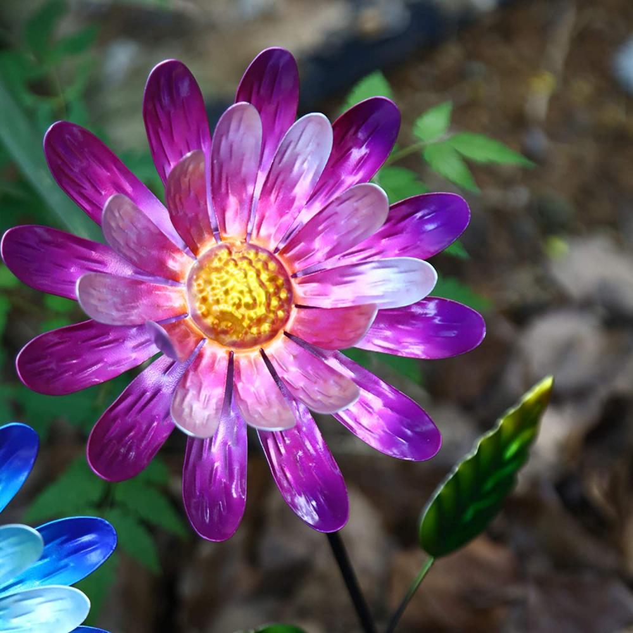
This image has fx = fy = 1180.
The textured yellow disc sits fourteen inches from the camera.
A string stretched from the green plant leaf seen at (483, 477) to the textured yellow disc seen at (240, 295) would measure four inches.
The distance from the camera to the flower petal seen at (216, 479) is thirteen inches.
